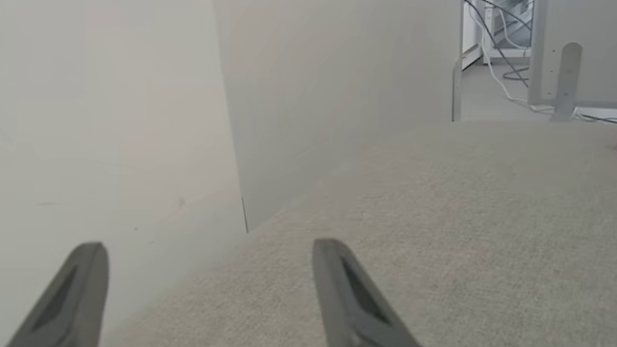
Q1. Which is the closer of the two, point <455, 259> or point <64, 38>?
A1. point <455, 259>

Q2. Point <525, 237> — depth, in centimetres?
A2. 31.0

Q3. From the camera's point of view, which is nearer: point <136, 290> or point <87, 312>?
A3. point <87, 312>

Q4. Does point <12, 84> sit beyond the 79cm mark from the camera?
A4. No

